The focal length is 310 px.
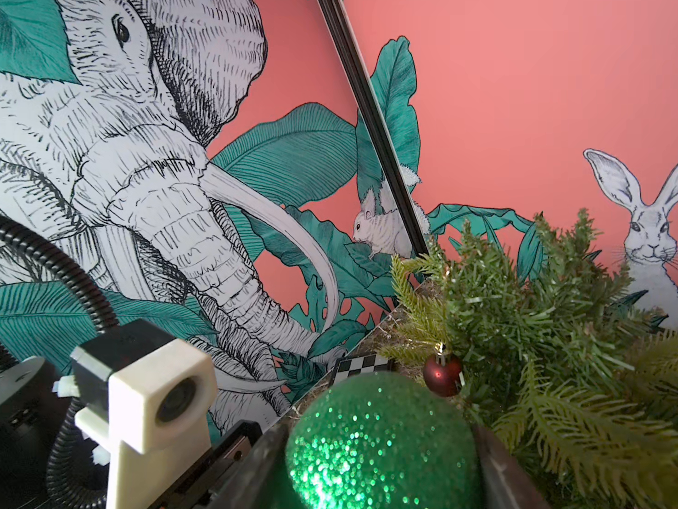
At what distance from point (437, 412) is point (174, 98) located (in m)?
0.663

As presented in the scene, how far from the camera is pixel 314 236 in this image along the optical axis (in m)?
0.748

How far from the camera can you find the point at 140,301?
1.980 feet

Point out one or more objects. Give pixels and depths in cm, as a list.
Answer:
- glittery green ornament [380,454]: 6.6 cm
- dark-red ornament [442,373]: 18.7 cm

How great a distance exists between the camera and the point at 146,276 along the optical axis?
602mm

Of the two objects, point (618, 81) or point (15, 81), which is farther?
point (15, 81)

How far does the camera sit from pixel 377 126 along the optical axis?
766mm

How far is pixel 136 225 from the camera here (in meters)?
0.585

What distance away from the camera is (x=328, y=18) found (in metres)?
0.695

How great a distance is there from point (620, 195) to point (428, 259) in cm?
40.8

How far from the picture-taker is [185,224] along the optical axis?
0.620 meters

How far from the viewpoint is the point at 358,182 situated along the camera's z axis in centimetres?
78.7

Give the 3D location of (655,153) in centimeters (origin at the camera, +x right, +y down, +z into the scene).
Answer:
(42.7, -12.7, 37.6)

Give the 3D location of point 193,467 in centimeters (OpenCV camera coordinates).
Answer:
(-7.2, 10.0, 16.0)

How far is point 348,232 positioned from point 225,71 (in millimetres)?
395

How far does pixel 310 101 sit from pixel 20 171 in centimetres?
48.7

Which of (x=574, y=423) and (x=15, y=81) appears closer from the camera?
(x=574, y=423)

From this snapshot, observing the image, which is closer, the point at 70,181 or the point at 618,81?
the point at 618,81
